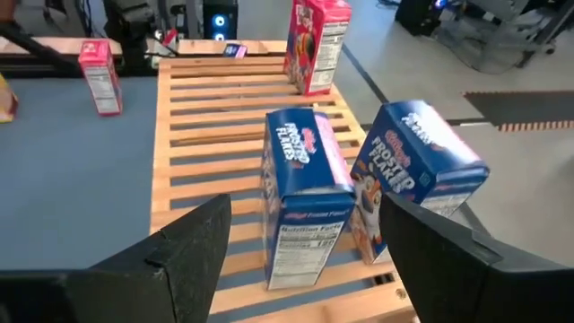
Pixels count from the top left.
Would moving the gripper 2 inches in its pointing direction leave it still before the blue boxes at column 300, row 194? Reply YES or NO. NO
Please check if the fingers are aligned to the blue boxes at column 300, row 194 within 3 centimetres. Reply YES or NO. YES
